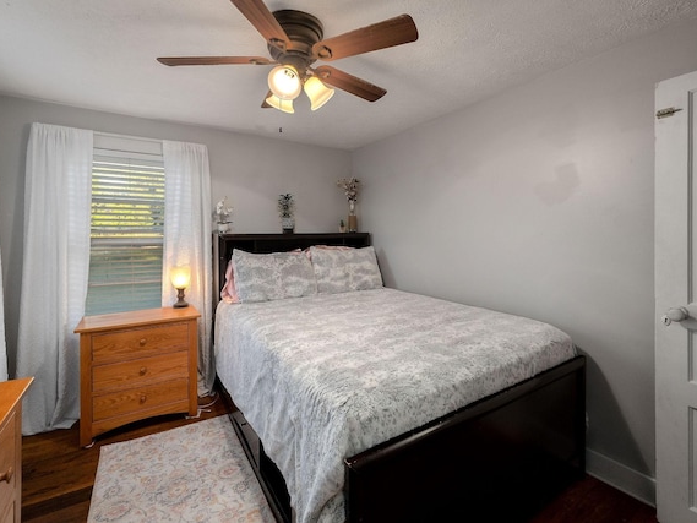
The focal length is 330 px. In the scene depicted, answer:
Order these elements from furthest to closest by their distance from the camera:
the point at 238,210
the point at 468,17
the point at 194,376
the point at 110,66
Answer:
the point at 238,210 > the point at 194,376 > the point at 110,66 > the point at 468,17

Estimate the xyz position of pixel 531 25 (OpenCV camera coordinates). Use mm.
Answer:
(902, -1166, 1594)

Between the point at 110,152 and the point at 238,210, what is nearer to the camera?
the point at 110,152

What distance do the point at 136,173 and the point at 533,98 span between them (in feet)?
10.1

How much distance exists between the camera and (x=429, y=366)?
1323 millimetres

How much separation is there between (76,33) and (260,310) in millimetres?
1783

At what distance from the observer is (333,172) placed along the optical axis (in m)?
3.78

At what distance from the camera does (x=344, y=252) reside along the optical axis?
323 centimetres

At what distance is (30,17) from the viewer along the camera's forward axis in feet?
5.07

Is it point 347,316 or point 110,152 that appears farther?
point 110,152

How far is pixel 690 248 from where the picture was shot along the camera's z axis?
1.44 metres

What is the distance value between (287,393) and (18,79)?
2.61m

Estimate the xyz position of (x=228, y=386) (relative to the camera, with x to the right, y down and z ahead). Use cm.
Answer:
(-83, 87, 230)

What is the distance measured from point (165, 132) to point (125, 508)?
2684 mm

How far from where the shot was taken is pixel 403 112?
271 cm

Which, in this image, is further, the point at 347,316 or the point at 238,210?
the point at 238,210

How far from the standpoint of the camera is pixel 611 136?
1798mm

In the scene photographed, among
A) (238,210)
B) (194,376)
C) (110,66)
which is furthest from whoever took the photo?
(238,210)

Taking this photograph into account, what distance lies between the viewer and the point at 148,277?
2889mm

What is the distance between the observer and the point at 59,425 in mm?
2415

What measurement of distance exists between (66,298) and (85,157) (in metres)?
1.07

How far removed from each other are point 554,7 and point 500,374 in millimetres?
1677

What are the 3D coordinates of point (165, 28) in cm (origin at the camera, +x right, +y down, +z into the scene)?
(-88, -113, 161)
